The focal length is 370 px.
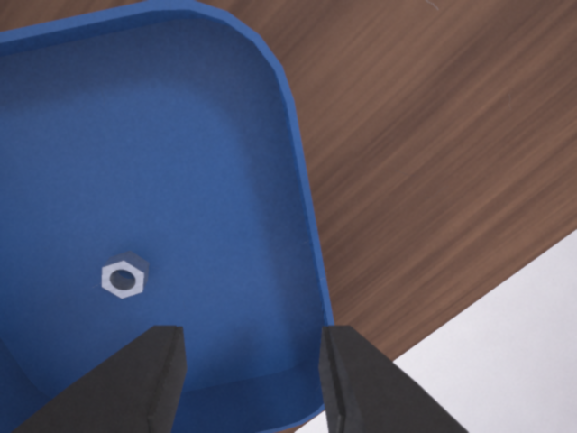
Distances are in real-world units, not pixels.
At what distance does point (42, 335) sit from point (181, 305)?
6.5cm

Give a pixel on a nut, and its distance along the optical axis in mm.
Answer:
[119, 280], 157 mm

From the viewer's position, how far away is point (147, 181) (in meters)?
0.144

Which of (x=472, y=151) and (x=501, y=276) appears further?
(x=501, y=276)

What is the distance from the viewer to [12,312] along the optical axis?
163mm

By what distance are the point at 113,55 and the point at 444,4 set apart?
11.5 centimetres

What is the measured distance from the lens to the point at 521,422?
166.3 centimetres

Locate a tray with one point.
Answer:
(166, 189)

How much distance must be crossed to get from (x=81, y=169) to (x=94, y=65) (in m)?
0.038

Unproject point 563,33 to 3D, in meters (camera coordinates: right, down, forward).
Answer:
(0.101, -0.067, 0.136)

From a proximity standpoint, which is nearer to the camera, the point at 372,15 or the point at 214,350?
the point at 372,15

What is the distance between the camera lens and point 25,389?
0.575 feet

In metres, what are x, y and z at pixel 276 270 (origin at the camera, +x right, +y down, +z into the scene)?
(-0.005, 0.024, 0.165)

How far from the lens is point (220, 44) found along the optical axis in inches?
4.97

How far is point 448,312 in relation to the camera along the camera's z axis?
186mm

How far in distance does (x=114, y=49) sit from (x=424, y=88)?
0.365 ft

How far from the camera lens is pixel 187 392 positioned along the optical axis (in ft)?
0.621

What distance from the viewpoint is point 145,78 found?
12.9cm

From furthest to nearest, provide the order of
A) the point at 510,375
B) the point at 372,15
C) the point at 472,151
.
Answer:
the point at 510,375
the point at 472,151
the point at 372,15
